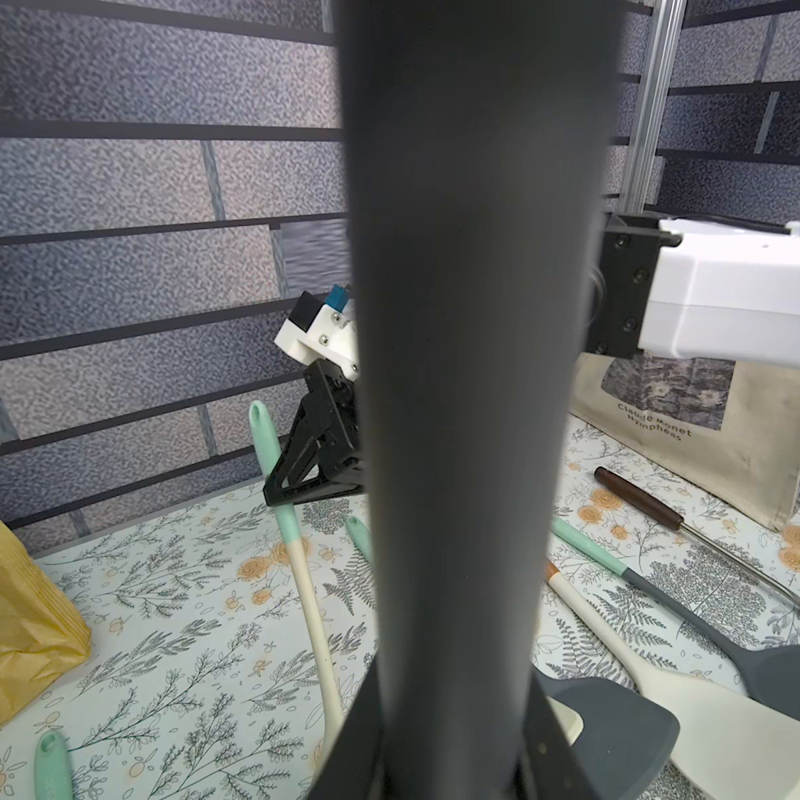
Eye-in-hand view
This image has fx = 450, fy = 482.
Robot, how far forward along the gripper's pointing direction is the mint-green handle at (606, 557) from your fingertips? That'd be 29.8 centimetres.
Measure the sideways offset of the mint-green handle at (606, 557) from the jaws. Estimate: 17.7 centimetres to the right.
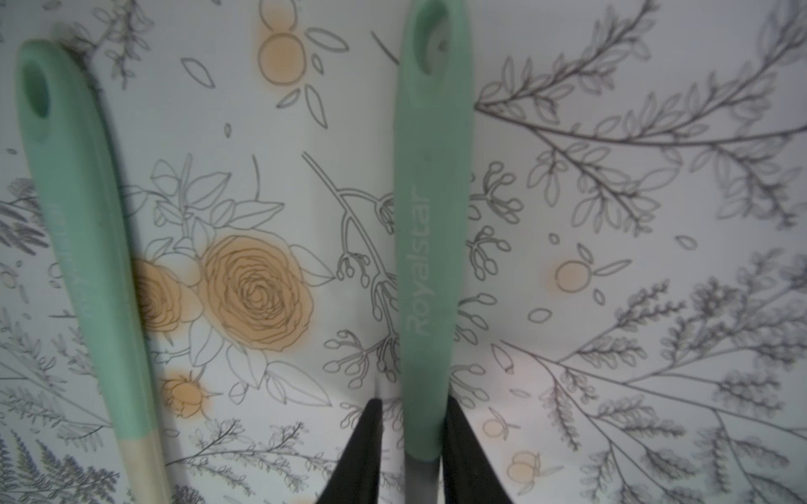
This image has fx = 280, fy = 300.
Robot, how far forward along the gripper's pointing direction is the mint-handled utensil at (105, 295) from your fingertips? That'd be 1.1 centimetres.
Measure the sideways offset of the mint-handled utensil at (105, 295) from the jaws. Estimate: 9.5 centimetres to the left.
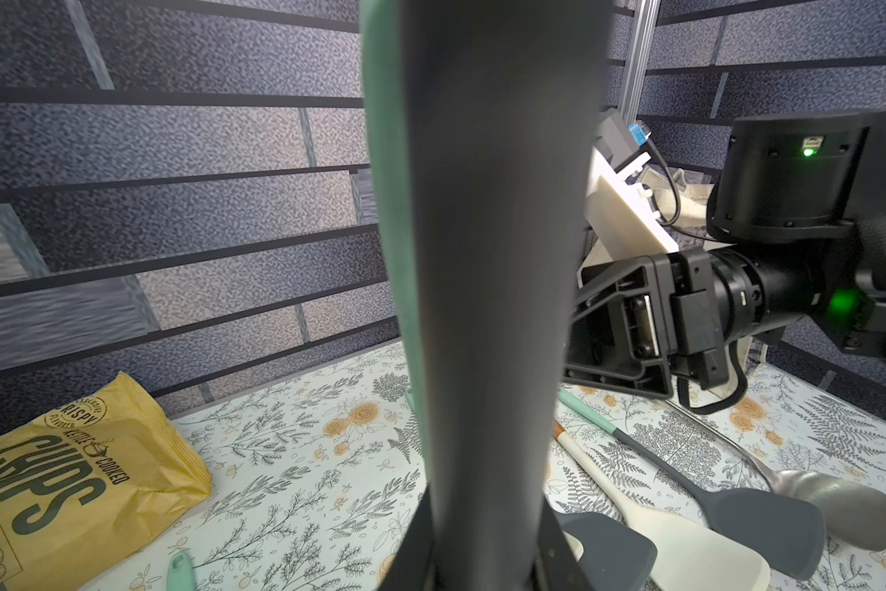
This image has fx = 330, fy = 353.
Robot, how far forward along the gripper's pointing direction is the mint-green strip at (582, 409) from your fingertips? That'd be 30.4 centimetres.
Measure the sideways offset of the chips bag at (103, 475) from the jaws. Estimate: 36.7 centimetres to the left.
